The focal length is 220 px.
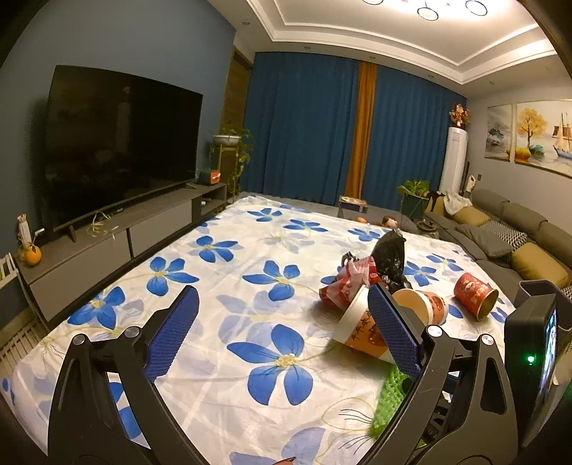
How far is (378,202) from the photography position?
3.231 m

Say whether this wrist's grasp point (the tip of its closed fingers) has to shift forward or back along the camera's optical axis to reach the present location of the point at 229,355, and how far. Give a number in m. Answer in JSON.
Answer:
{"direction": "forward", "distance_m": 0.064}

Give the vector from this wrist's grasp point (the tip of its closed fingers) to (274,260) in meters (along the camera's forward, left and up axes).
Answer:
(0.259, 0.017, -0.025)

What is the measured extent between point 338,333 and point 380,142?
337.1cm

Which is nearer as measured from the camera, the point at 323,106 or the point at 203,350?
the point at 203,350

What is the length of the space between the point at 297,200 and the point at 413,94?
8.672 ft

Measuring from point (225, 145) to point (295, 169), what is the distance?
1409 millimetres

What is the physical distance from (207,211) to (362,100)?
2732 millimetres

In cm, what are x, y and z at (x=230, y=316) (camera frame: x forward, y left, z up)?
(25.0, 6.6, -10.9)

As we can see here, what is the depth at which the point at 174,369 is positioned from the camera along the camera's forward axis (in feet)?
0.527

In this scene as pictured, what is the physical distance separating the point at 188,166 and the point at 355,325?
194.9 centimetres

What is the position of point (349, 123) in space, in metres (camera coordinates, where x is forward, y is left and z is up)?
(2.911, -0.993, 1.563)

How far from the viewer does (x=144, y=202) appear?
134.1cm

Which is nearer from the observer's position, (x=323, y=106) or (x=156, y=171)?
(x=156, y=171)

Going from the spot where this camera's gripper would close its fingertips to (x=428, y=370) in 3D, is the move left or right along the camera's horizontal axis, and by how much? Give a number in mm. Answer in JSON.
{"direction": "right", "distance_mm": 45}

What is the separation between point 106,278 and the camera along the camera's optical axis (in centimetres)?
82.3

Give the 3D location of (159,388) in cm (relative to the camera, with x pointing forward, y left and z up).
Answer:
(13.5, 11.5, -14.9)

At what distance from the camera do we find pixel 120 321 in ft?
0.632

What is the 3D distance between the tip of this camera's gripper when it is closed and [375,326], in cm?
12.3

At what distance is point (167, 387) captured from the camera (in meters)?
0.139

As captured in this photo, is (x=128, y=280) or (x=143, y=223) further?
(x=143, y=223)

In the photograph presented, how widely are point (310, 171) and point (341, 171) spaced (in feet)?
1.565

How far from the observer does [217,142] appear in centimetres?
212.0

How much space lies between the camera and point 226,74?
7.185ft

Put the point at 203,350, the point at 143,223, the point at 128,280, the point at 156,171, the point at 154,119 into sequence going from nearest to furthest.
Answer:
1. the point at 203,350
2. the point at 128,280
3. the point at 143,223
4. the point at 154,119
5. the point at 156,171

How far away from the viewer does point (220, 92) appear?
2.205 m

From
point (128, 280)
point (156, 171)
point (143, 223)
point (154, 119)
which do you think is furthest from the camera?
point (156, 171)
